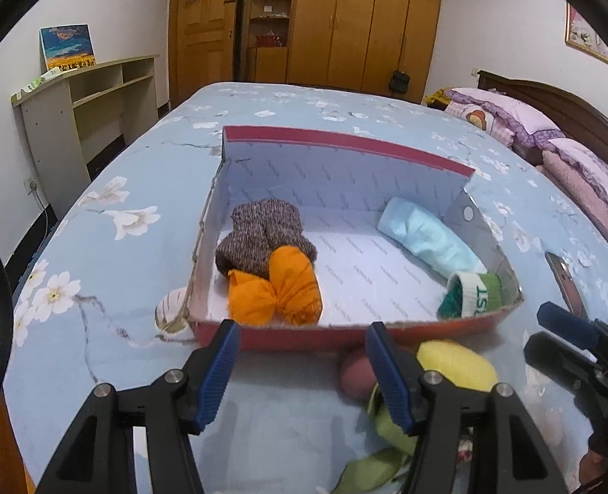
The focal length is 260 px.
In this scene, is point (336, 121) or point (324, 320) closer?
point (324, 320)

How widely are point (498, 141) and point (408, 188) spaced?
1.23 m

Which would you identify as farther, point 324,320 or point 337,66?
point 337,66

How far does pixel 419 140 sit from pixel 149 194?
2.200 feet

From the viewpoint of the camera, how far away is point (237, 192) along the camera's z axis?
0.27 meters

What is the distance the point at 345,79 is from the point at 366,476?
9.941 ft

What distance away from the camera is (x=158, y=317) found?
17.0cm

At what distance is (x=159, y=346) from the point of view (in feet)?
0.51

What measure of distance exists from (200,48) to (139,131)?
1.49 meters

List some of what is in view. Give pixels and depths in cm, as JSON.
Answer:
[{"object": "box", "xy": [353, 329], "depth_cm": 14.3}]

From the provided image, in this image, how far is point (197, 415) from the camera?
0.06m

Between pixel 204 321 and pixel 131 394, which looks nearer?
pixel 131 394

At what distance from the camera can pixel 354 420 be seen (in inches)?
5.56

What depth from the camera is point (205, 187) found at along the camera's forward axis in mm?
303

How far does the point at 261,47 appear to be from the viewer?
85.31 inches

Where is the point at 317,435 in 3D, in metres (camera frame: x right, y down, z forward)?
(0.009, 0.119, 0.132)

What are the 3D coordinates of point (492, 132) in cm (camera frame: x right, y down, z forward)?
(98.1, -61.1, 99.3)

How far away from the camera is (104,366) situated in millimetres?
131
